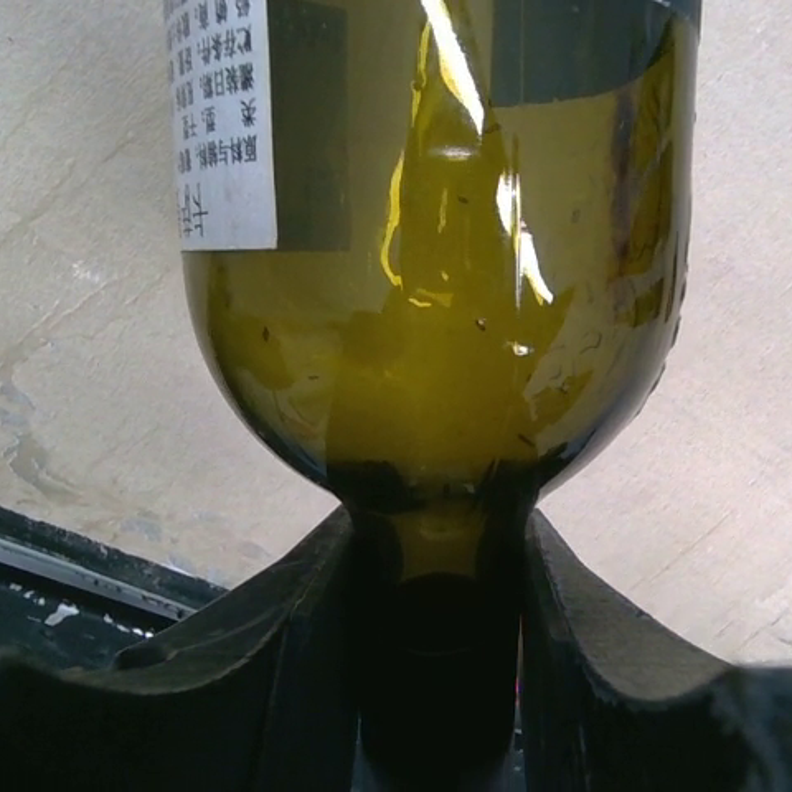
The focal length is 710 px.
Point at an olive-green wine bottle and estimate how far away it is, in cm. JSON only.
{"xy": [439, 337], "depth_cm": 9.2}
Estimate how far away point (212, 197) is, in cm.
9.5
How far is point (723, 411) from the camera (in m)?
0.264
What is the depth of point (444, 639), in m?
0.113
